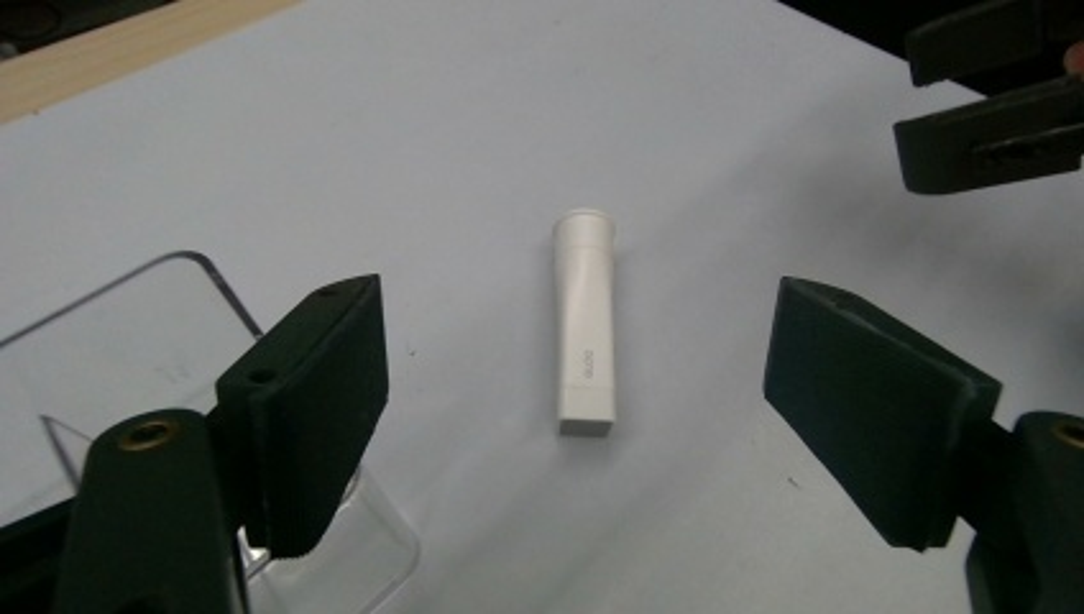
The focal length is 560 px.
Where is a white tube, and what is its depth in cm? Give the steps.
Pixel: (586, 323)
Endpoints: (559, 324), (613, 323)
Apparent size = √((613 − 559)² + (324 − 323)²) = 54 px
Real size ≈ 2.0 cm
Distance = focal length × real size ÷ apparent size = 560 × 2.0 ÷ 54 = 20.7 cm
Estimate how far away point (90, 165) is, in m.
0.264
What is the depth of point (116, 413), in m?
0.197
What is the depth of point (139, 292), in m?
0.226
